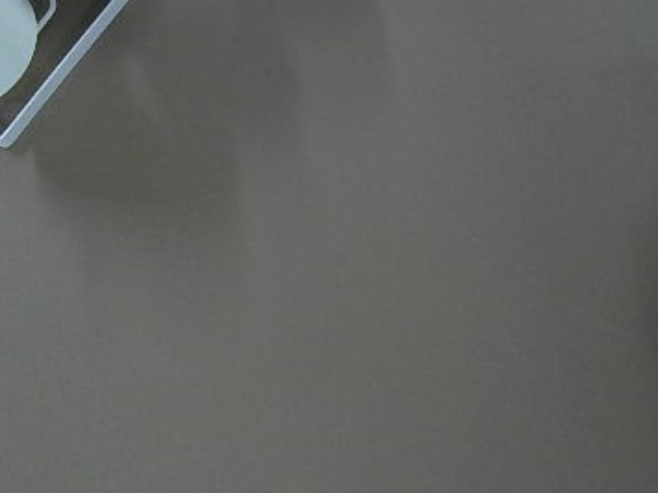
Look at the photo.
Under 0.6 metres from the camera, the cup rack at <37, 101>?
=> yes
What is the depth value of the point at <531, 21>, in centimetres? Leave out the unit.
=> 49.8
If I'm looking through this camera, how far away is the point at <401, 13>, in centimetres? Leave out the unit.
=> 49.8
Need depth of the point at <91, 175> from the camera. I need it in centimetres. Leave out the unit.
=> 48.3
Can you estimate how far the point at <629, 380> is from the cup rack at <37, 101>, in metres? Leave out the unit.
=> 0.360
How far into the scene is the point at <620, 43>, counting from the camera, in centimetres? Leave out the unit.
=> 49.6
